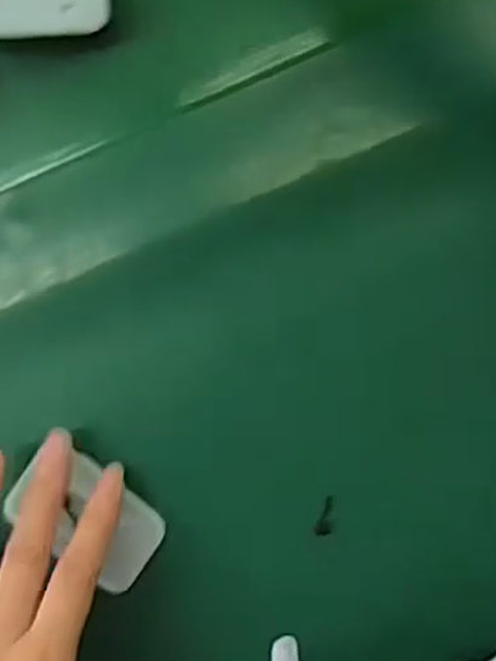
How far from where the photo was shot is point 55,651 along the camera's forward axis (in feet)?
1.030

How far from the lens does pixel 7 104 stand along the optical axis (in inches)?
16.15

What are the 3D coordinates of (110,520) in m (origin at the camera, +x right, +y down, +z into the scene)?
(-0.059, 0.081, 0.347)

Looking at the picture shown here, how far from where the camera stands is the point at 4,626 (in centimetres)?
31.9

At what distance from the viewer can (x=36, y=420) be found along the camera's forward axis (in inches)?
14.61

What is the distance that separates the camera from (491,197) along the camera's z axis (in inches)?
14.22

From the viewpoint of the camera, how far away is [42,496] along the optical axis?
34.2 centimetres

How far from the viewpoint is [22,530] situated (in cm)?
33.5

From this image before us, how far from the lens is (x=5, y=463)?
0.357 m

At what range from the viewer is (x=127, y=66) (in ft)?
1.390
